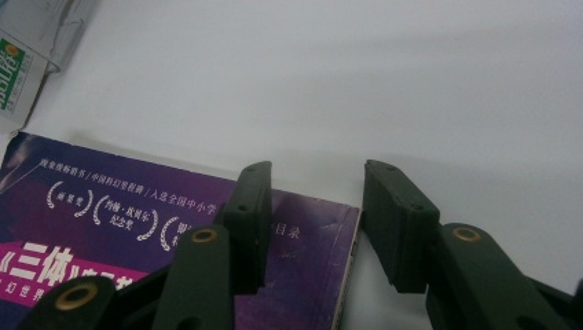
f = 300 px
how far away is the spot at (547, 81) from the camera in this shot
Report lengths in centimetres. No need to be exact.
Roughly 11 centimeters.
In this image, is the spot at (169, 202) over 6 centimeters away from the camera?
yes
What distance is the spot at (234, 80) from the camera at, in centimetres? No need to be exact.
The depth is 16 centimeters.
What is the distance between the camera and the spot at (520, 202), in centimetres? No need to be exact.
The camera is 10 centimeters from the spot at (520, 202).
